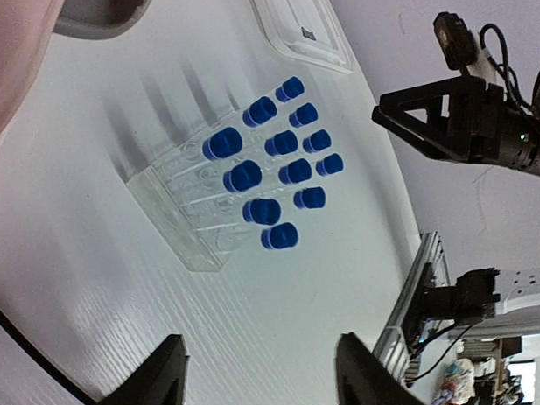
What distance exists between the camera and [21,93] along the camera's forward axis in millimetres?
129

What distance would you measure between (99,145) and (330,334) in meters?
0.284

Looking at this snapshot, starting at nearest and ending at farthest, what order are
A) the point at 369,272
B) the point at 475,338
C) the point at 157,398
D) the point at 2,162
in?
the point at 157,398, the point at 2,162, the point at 369,272, the point at 475,338

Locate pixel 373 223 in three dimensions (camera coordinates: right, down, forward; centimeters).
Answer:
(15.1, 3.1, 41.8)

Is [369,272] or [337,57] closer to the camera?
[369,272]

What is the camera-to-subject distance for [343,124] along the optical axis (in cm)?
40.9

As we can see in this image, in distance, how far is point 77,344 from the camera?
13.4 centimetres

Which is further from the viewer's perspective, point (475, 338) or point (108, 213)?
point (475, 338)

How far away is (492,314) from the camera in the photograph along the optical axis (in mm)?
364

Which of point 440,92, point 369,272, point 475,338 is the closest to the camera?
point 440,92

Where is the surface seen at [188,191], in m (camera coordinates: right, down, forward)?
(-0.058, -0.008, 0.206)

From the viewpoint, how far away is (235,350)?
8.34 inches

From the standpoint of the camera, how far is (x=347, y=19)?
0.527 metres

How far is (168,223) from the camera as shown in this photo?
190 millimetres

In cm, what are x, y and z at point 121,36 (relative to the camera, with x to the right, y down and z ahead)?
(-11.5, -12.8, 18.6)

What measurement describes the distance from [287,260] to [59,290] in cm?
19.3

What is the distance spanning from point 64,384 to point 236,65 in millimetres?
296

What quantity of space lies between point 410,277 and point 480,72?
0.391m

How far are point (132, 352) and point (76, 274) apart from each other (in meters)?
0.059

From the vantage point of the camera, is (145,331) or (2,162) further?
(145,331)

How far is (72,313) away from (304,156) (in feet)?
0.587

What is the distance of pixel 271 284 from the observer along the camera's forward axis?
252 millimetres

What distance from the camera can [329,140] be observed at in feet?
0.633
